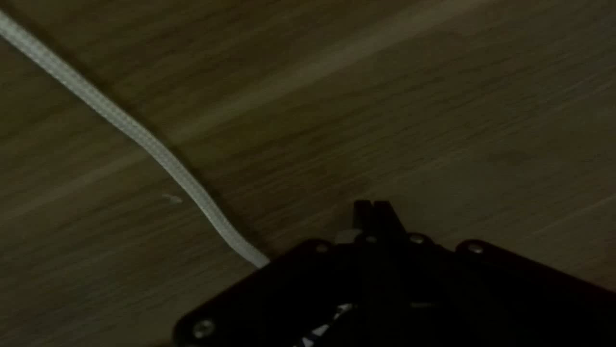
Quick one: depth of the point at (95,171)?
~14.7 cm
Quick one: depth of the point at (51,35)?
~12.1 cm
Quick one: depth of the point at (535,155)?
~20.2 cm
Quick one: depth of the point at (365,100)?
~16.0 cm
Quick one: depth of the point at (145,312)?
~18.9 cm
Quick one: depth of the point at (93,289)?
~17.5 cm
